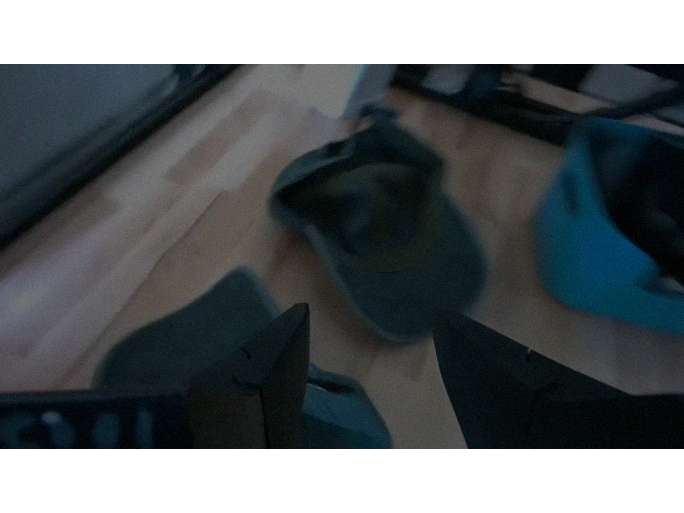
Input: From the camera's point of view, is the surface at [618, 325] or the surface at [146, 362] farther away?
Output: surface at [618, 325]
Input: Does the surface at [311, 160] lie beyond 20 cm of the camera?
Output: Yep.
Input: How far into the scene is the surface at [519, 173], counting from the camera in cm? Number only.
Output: 54.9
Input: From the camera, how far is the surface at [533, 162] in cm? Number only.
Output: 57.2
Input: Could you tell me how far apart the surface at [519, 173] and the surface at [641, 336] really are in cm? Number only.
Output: 28.0
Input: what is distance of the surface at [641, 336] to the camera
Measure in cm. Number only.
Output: 39.7
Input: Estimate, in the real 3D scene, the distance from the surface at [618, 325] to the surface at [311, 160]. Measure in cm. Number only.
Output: 41.1
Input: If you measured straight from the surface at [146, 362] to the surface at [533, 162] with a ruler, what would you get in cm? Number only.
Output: 61.3
